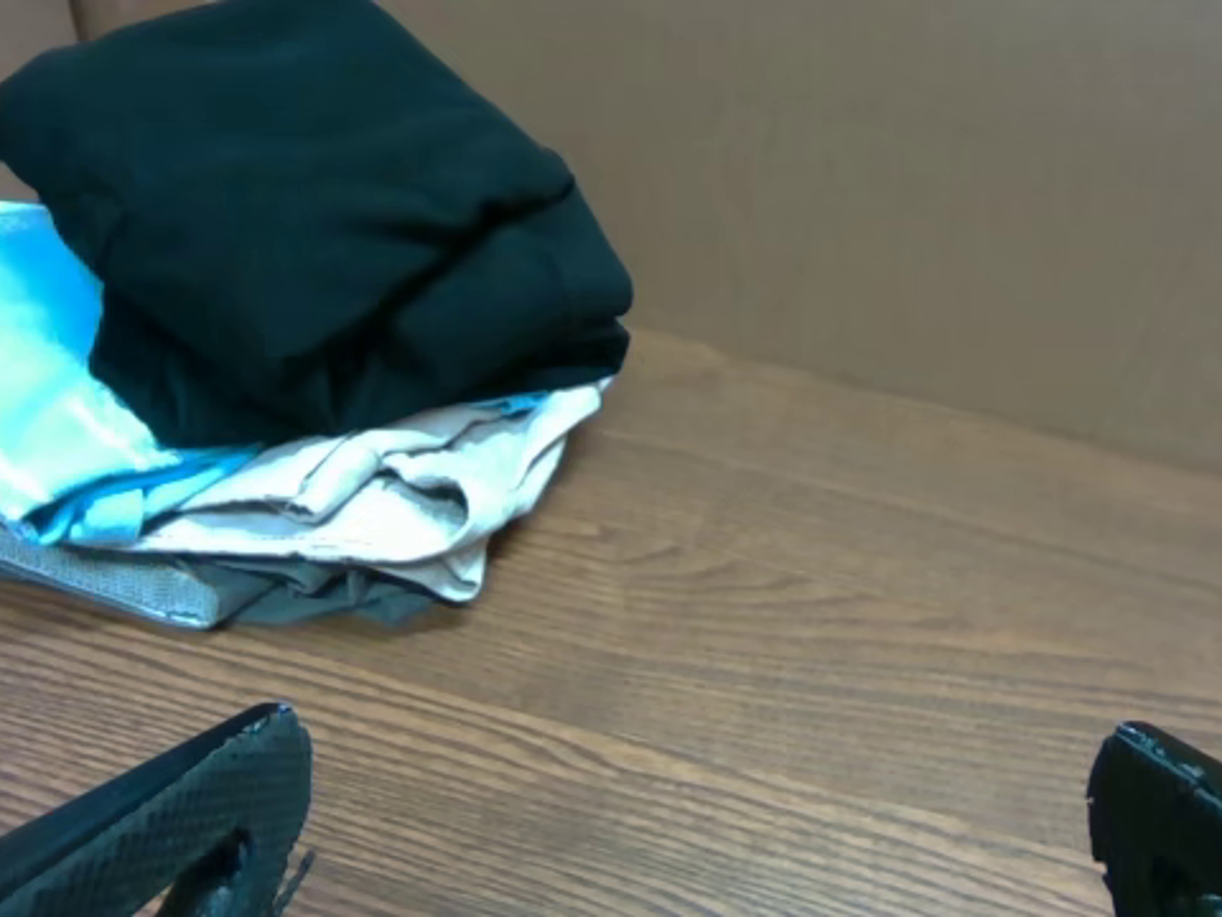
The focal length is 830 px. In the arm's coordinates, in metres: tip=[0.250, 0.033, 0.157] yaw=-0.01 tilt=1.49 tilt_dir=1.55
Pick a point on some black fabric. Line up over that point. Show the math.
Black fabric: pixel (344, 250)
Going straight down, the gripper lands: below the image
Offset right in the image ≈ -0.125 m
Offset up in the image ≈ 0.225 m
Image right, in the arm's axes = (cos(yaw), sin(yaw)) = (cos(-0.01), sin(-0.01)) = (1.000, -0.010)
Image up, in the arm's axes = (-sin(yaw), cos(yaw)) = (0.010, 1.000)
Move = offset right * image right + offset up * image up = -0.125 * (1.000, -0.010) + 0.225 * (0.010, 1.000) = (-0.123, 0.226) m
Goal = tip + move = (0.250, 0.033) + (-0.123, 0.226) = (0.127, 0.259) m
Length of the move = sqrt((-0.123)^2 + 0.226^2) = 0.257 m
Lined up to begin with (within 0.02 m)? 0.257 >= 0.02, so no
